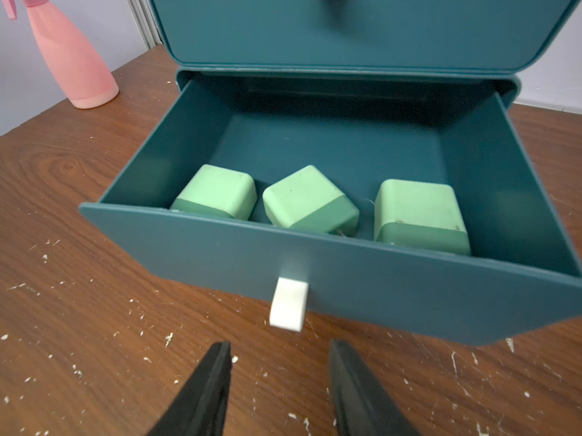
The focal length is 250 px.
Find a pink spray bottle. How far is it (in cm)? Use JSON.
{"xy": [75, 63], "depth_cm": 42.4}
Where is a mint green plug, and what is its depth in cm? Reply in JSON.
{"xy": [219, 191], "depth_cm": 15.2}
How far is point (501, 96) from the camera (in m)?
0.13
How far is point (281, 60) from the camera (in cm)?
13.5
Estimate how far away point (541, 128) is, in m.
0.34
